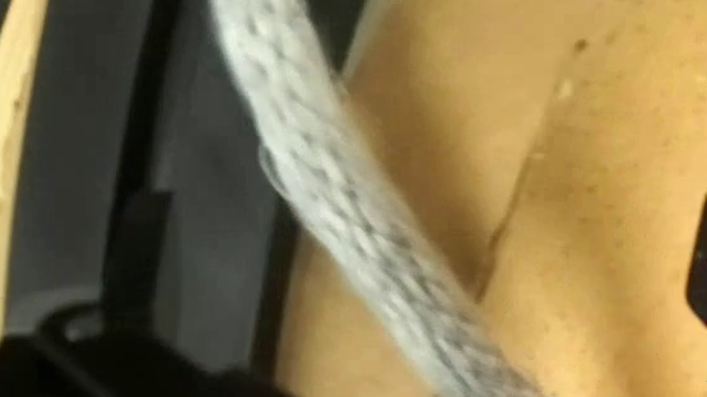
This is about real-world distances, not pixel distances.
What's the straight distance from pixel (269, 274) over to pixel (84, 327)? Approx. 7.1 cm
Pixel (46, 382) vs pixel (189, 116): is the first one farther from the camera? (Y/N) N
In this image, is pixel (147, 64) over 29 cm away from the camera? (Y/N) N
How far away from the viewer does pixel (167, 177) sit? Approx. 18.4 cm
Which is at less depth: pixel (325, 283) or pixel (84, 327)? Pixel (84, 327)
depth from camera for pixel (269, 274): Approx. 17.8 cm
